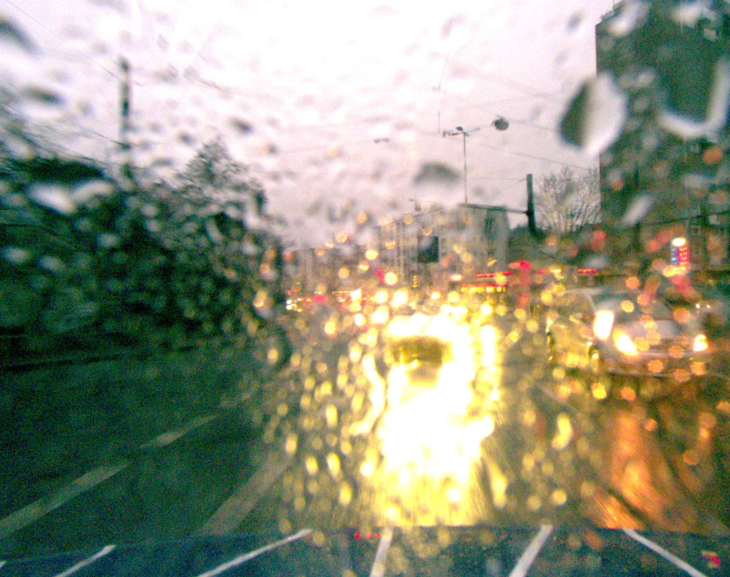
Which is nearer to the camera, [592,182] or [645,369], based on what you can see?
[645,369]

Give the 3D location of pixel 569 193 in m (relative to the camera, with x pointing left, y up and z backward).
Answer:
(-23.98, 11.13, -53.30)

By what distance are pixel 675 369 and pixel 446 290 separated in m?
37.4

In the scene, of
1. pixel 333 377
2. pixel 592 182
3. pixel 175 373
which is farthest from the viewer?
pixel 592 182

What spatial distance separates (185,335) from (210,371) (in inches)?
324

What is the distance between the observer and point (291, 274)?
2479cm

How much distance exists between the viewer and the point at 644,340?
24.9 ft

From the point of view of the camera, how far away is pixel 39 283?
72.3 ft

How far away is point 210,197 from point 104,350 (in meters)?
7.95

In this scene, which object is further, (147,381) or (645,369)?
(147,381)

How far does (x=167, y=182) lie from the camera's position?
2061 centimetres

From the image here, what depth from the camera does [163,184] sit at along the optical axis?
1983 centimetres

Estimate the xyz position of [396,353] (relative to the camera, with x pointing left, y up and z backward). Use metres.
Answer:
(-0.87, -1.70, -12.23)

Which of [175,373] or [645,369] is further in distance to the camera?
[175,373]

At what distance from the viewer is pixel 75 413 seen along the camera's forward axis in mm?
7416

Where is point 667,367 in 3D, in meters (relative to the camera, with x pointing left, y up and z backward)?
(-4.95, -1.29, -7.32)

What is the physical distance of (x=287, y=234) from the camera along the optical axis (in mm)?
24629

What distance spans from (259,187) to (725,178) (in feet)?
228

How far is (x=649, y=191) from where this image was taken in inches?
2477

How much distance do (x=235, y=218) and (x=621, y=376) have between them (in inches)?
721

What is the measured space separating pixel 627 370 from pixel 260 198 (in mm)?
16513

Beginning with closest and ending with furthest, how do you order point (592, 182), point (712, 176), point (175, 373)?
1. point (175, 373)
2. point (592, 182)
3. point (712, 176)

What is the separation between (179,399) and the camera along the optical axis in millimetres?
8126
